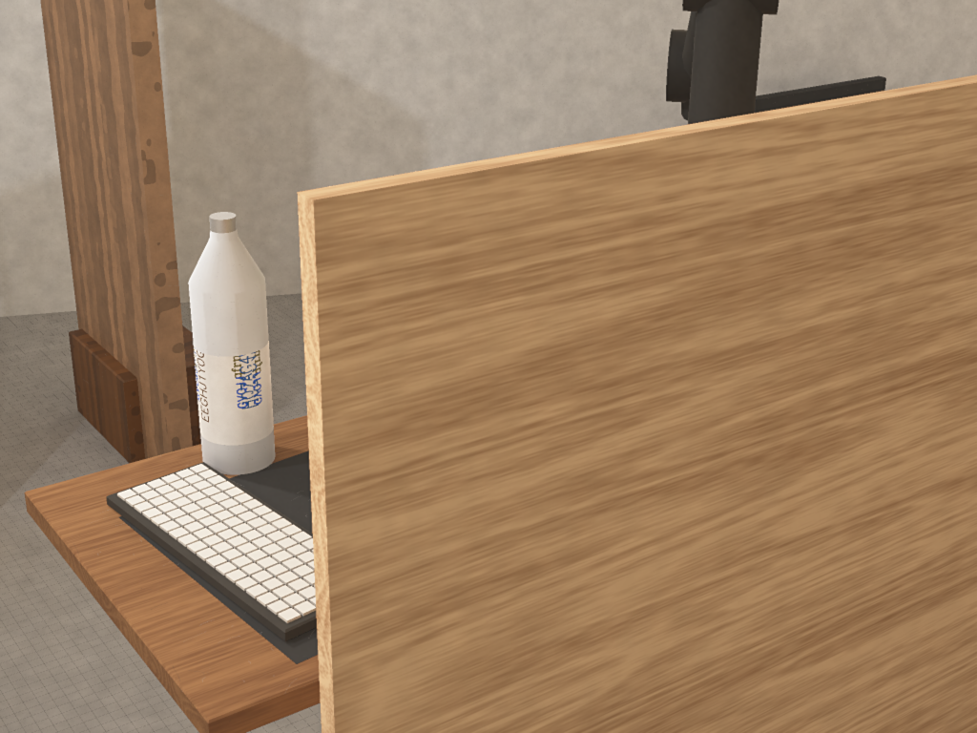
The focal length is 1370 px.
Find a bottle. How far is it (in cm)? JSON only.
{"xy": [232, 353], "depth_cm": 158.1}
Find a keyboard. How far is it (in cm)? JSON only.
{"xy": [230, 543], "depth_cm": 146.8}
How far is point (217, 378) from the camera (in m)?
1.594
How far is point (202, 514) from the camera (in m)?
1.522
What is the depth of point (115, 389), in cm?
342.0
